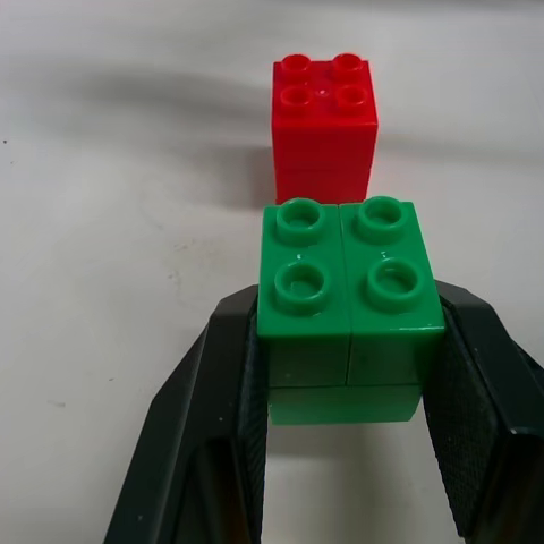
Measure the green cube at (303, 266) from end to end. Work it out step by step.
Physical size ≈ 3.8 cm
Opposite edges: (303, 198), (303, 385)
Apparent size = 385 − 198 = 187 px
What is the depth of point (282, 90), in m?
0.129
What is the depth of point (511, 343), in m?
0.068
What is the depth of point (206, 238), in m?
0.155
